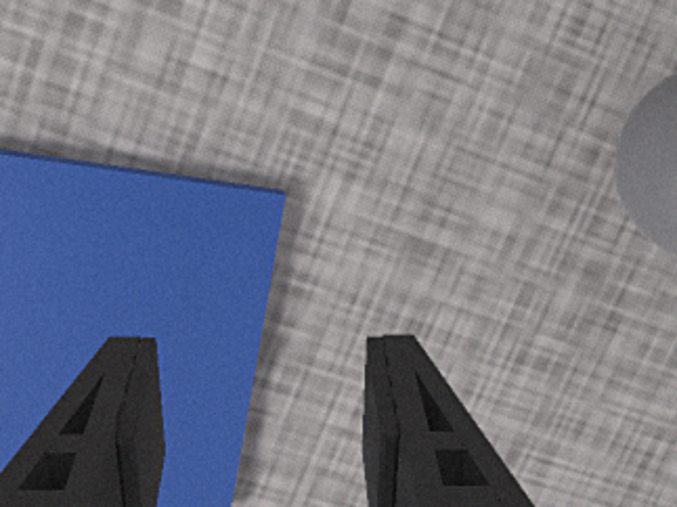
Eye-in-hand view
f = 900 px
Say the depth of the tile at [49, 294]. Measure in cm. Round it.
About 19 cm

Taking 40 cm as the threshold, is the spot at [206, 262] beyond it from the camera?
No

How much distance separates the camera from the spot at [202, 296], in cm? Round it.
About 20 cm

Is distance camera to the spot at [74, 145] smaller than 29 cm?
Yes

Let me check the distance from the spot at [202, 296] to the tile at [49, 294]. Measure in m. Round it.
About 0.03 m

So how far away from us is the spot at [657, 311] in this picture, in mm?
About 223 mm

